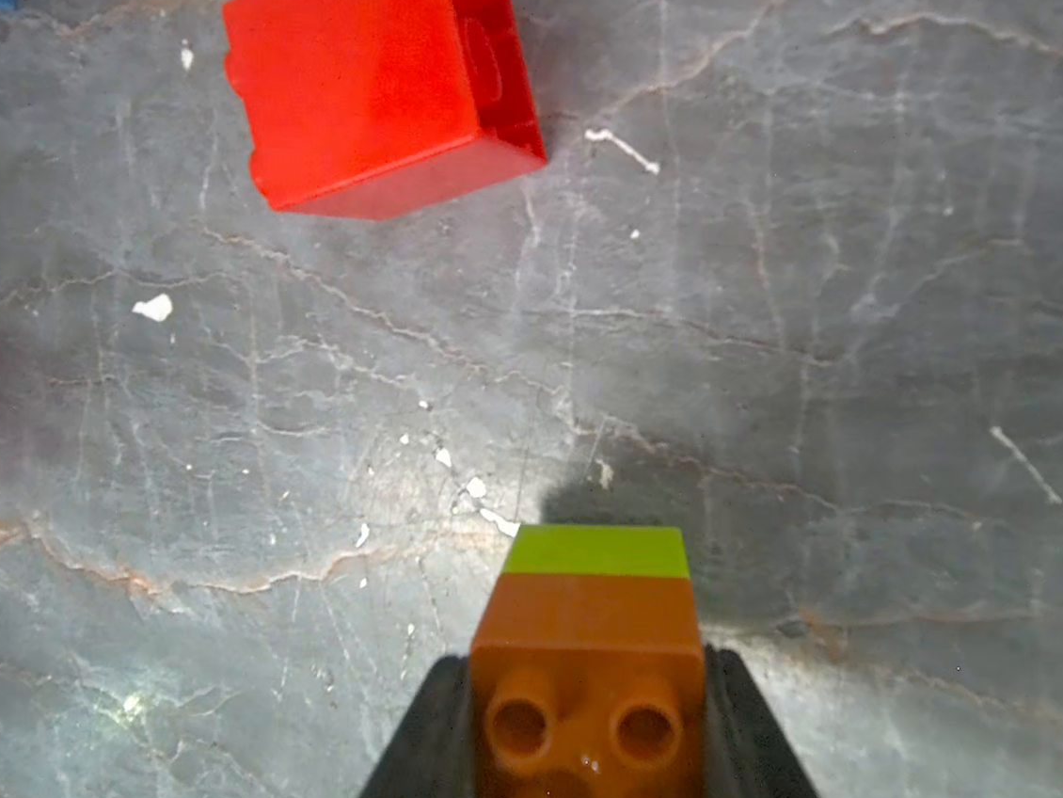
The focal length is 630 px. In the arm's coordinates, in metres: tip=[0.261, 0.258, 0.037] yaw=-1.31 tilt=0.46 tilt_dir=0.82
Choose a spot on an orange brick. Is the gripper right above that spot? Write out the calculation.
Orange brick: pixel (589, 741)
Going straight down, the gripper lands at: (588, 686)
Gap right in the image ≈ 0.003 m
Gap up in the image ≈ 0.001 m
Image right, in the arm's axes = (cos(yaw), sin(yaw)) = (cos(-1.31), sin(-1.31)) = (0.258, -0.966)
Image up, in the arm's axes = (-sin(yaw), cos(yaw)) = (0.966, 0.258)
Move = gap right × image right + gap up × image up = 0.003 × (0.258, -0.966) + 0.001 × (0.966, 0.258) = (0.002, -0.003) m
New position = tip + move = (0.261, 0.258) + (0.002, -0.003) = (0.263, 0.255) m
Distance to move = √(0.002² + (-0.003)²) = 0.004 m
Lined up (within 0.02 m)? 0.004 < 0.02, so yes
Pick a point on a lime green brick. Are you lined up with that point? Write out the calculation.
Lime green brick: pixel (598, 555)
Going straight down, the gripper lands at: (588, 686)
Gap right in the image ≈ -0.002 m
Gap up in the image ≈ 0.013 m
Image right, in the arm's axes = (cos(yaw), sin(yaw)) = (cos(-1.31), sin(-1.31)) = (0.258, -0.966)
Image up, in the arm's axes = (-sin(yaw), cos(yaw)) = (0.966, 0.258)
Move = gap right × image right + gap up × image up = -0.002 × (0.258, -0.966) + 0.013 × (0.966, 0.258) = (0.012, 0.005) m
New position = tip + move = (0.261, 0.258) + (0.012, 0.005) = (0.273, 0.263) m
Distance to move = √(0.012² + 0.005²) = 0.013 m
Lined up (within 0.02 m)? 0.013 < 0.02, so yes
